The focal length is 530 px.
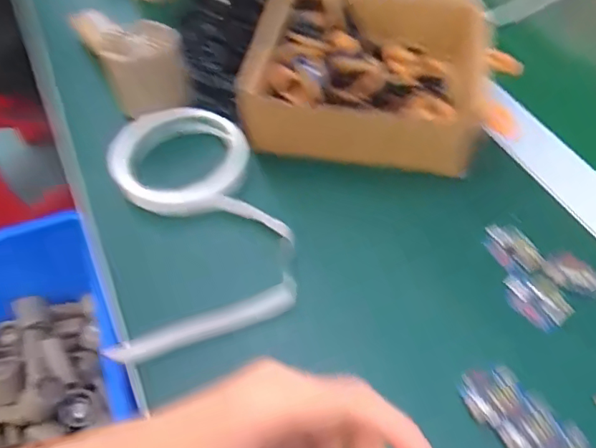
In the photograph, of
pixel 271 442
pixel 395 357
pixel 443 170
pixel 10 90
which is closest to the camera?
pixel 271 442

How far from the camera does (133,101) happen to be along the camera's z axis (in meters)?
0.46

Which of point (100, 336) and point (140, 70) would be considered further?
point (100, 336)

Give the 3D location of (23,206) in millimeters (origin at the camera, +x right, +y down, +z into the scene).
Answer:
(-567, -37, 1124)

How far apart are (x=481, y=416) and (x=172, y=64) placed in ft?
1.06

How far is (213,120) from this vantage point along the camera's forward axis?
41.8cm

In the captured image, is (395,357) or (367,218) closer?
(367,218)

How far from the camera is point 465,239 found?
415 millimetres

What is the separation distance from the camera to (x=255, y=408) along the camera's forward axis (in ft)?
0.74

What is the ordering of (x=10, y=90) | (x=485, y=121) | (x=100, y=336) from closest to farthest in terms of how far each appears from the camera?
(x=485, y=121), (x=10, y=90), (x=100, y=336)

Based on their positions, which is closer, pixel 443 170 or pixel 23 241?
pixel 443 170

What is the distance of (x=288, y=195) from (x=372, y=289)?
0.12 m

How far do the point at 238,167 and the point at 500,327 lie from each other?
9.81 inches

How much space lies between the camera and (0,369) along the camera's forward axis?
0.88 metres

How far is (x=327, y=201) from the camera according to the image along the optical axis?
0.41 metres

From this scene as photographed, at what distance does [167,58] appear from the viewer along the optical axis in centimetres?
40.4

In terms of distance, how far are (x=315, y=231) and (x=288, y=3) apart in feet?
0.62

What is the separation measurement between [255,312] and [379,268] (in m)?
0.15

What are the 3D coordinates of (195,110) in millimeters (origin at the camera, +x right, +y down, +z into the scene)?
(-79, -88, 416)

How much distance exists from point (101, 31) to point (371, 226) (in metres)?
0.28

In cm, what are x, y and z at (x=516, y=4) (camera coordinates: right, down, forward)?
(20.8, -20.9, 50.0)

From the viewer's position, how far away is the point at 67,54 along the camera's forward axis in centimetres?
54.4

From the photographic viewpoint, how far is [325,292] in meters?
0.45
